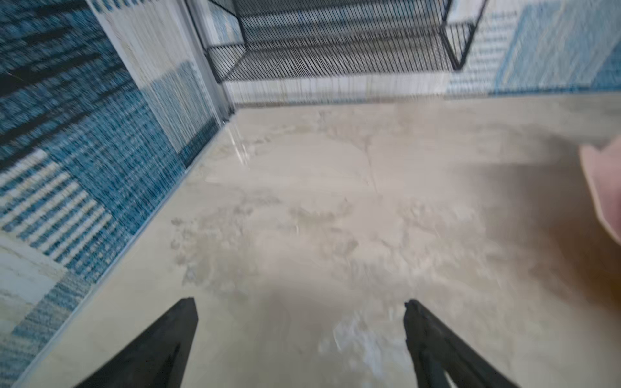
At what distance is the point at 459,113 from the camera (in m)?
0.321

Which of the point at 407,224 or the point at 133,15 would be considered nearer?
the point at 407,224

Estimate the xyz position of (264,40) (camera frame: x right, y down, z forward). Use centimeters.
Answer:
(-6.0, -24.4, 38.7)

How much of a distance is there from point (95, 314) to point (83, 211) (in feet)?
0.412

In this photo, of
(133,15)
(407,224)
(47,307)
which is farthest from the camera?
(133,15)

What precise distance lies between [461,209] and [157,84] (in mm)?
441

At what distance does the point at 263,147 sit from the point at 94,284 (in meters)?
0.273

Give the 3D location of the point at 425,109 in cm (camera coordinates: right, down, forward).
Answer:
(20.0, -11.5, 34.2)

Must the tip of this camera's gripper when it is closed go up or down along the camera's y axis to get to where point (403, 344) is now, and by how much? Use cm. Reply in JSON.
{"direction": "down", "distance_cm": 4.9}

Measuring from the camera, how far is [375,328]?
0.157 metres

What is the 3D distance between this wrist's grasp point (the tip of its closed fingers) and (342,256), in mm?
112

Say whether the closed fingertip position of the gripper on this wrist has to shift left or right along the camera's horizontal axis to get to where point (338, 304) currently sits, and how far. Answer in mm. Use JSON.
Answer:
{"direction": "right", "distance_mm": 32}

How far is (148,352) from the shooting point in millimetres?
67

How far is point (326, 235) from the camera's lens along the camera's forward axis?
0.706ft

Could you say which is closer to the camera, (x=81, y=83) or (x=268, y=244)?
(x=268, y=244)

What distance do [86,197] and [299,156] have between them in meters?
0.265

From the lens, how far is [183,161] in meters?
0.407

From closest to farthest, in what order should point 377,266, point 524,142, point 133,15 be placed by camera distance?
1. point 377,266
2. point 524,142
3. point 133,15

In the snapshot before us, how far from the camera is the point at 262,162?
0.312 meters

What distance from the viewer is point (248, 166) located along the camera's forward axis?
0.312 metres

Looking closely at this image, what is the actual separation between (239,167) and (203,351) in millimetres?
208

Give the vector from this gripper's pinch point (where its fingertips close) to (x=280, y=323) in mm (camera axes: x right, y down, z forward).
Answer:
(-13, 48, 74)

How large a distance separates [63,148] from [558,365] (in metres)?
0.450

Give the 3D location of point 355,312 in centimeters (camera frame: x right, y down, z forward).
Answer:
(4.3, 8.9, 16.6)

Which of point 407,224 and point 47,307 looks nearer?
point 407,224

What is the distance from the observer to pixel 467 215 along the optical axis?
0.206 metres

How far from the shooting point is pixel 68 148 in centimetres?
24.3
